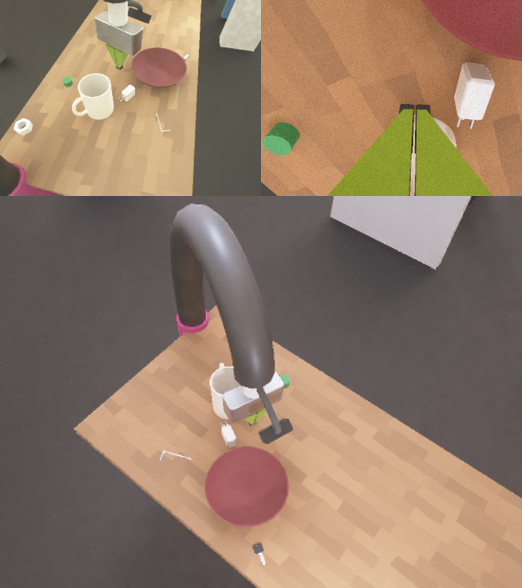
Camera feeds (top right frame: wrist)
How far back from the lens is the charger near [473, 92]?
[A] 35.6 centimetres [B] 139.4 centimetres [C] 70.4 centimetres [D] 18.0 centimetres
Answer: [D] 18.0 centimetres
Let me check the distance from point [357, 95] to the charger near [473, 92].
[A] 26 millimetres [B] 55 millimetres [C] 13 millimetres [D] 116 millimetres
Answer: [D] 116 millimetres
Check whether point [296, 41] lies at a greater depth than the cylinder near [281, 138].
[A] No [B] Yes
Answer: [A] No
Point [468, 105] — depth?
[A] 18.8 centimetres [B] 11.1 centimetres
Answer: [A] 18.8 centimetres
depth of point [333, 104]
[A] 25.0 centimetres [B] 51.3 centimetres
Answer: [A] 25.0 centimetres
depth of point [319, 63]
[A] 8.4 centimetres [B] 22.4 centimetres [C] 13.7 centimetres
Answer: [B] 22.4 centimetres
